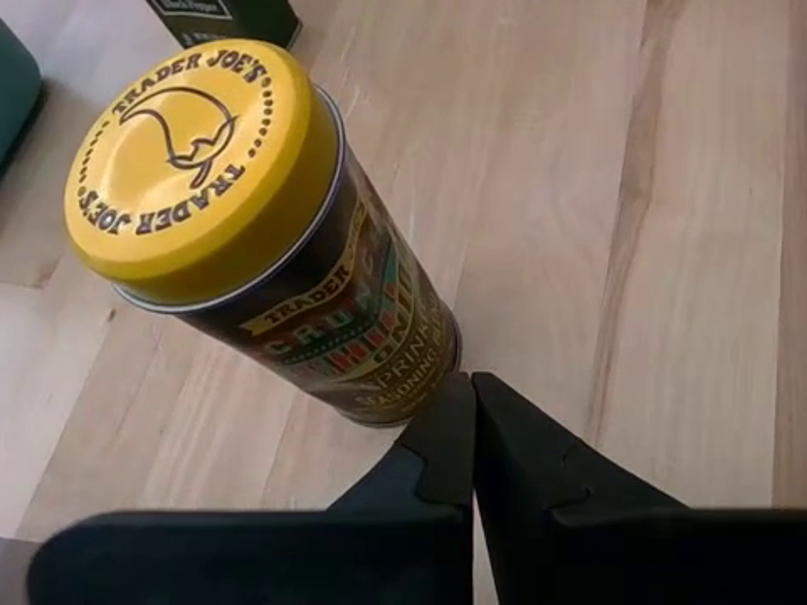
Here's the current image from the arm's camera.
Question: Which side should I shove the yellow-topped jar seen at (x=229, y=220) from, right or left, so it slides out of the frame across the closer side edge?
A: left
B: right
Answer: B

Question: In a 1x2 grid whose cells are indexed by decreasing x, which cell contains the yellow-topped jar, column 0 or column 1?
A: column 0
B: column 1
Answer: B

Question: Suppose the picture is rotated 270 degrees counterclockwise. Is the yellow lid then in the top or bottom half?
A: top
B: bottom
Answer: A

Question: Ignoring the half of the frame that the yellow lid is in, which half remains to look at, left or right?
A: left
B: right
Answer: B

